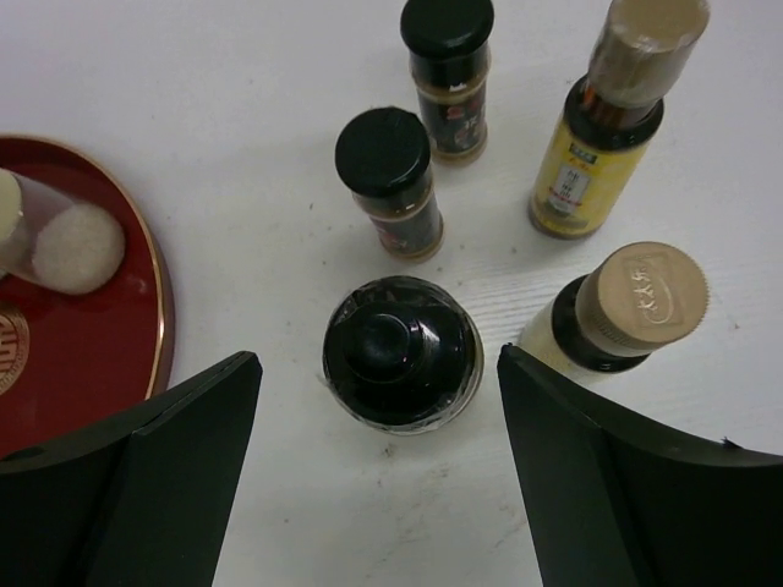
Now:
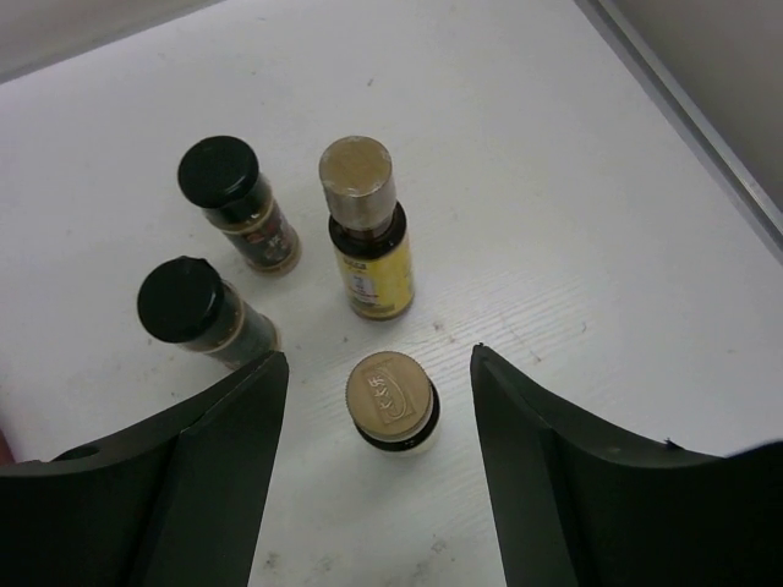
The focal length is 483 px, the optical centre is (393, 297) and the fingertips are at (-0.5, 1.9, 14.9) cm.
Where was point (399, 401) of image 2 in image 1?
[664, 304]
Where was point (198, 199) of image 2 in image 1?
[416, 44]
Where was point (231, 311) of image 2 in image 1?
[424, 183]
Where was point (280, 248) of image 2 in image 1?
[471, 134]
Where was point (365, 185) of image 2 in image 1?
[668, 37]
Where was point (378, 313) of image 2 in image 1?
[564, 228]
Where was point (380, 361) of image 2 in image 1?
[647, 252]
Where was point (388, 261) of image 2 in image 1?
[620, 160]
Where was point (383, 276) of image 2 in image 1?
[603, 179]
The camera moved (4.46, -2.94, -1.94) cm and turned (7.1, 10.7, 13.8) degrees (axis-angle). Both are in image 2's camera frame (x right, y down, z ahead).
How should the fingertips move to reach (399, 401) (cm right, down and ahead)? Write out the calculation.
Same point in image 1: (664, 304)
Lens distortion: small
Without the rotation = (664, 304) rotated by (-7.1, -10.7, -13.8) degrees = (558, 311)
Shift in x = 558 - 399 = 159 px
Pixels from centre = 558 - 393 = 165 px
Depth = (focal length × move right - pixels from centre × move ahead) / shift = (483 × 4.46 - 165 × (-1.94)) / 159 = (2154.18 - (-320.1)) / 159 = 2474.28 / 159 = 15.6 cm
Right of the camera = (x - centre x) × depth / focal length = (399 - 393) × 15.6 / 483 = 0.2 cm
Down from the camera = (y - centre y) × depth / focal length = (401 - 297) × 15.6 / 483 = 3.4 cm
Offset = (right, down, depth) - fingertips = (0.2, 3.4, 15.6) - (-0.5, 1.9, 14.9) = (0.7, 1.5, 0.7) cm
Between the fingers? maybe
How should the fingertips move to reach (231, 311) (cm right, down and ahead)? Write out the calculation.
Same point in image 1: (424, 183)
Lens distortion: small
Without the rotation = (424, 183) rotated by (-7.1, -10.7, -13.8) degrees = (314, 250)
Shift in x = 314 - 231 = 83 px
Pixels from centre = 314 - 393 = -79 px
Depth = (focal length × move right - pixels from centre × move ahead) / shift = (483 × 4.46 - (-79) × (-1.94)) / 83 = (2154.18 - 153.26) / 83 = 2000.92 / 83 = 24.1 cm
Right of the camera = (x - centre x) × depth / focal length = (231 - 393) × 24.1 / 483 = -8.1 cm
Down from the camera = (y - centre y) × depth / focal length = (311 - 297) × 24.1 / 483 = 0.7 cm
Offset = (right, down, depth) - fingertips = (-8.1, 0.7, 24.1) - (-0.5, 1.9, 14.9) = (-7.6, -1.2, 9.2) cm
Between the fingers? no
